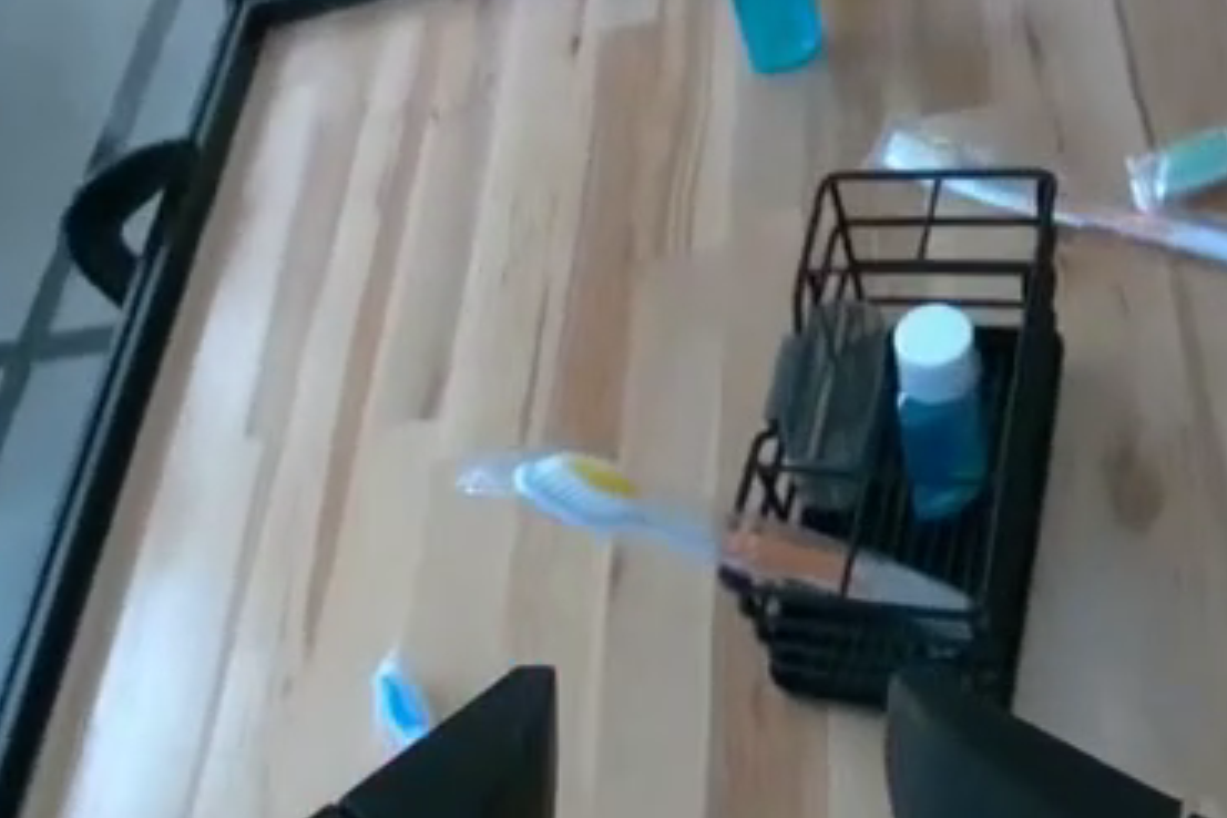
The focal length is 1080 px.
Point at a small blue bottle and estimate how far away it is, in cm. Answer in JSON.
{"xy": [932, 407], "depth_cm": 33.1}
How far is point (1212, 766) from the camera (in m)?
0.330
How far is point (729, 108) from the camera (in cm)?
53.3
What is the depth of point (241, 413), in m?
0.550
